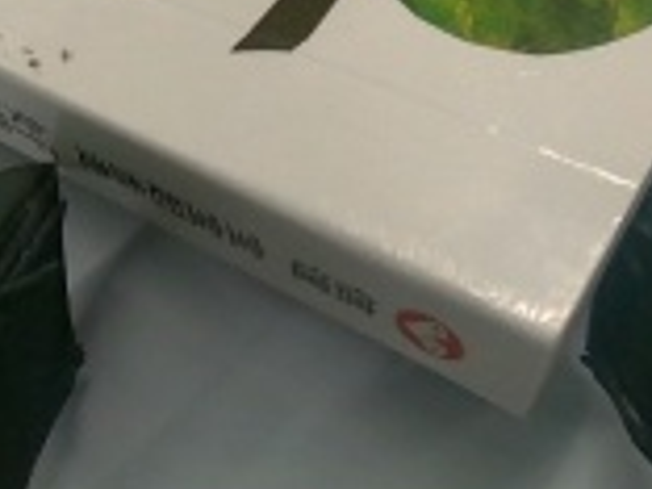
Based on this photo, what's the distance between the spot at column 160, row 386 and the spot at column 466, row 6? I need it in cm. Approx. 5 cm.
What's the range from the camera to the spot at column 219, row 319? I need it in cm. Approx. 11 cm.
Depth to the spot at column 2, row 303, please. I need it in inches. Approx. 3 in.
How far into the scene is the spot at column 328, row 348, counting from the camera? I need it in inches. Approx. 4 in.
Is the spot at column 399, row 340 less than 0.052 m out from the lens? No.
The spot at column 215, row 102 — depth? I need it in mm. Approx. 86 mm.
